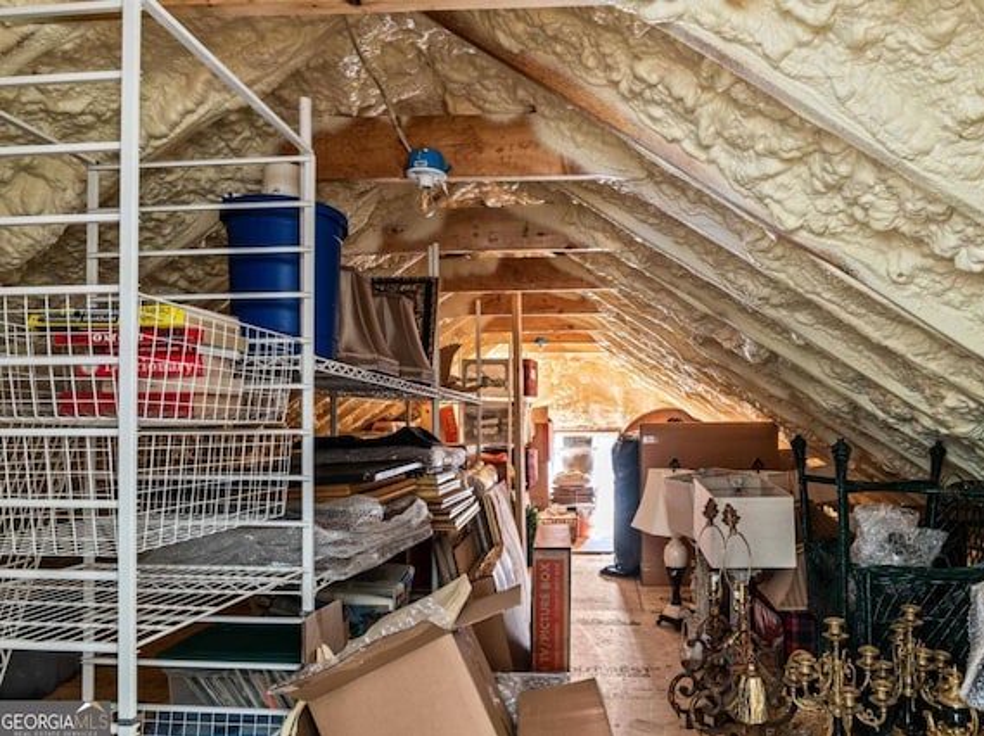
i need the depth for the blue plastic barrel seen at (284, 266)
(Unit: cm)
It's about 359.8 cm away.
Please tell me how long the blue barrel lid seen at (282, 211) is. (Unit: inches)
18.9 in or so.
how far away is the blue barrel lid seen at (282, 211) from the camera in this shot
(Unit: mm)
The blue barrel lid seen at (282, 211) sits about 3598 mm away.
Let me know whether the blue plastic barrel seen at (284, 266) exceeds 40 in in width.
No
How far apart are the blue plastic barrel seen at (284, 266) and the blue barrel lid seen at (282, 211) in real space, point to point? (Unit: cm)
I get 21.0 cm.
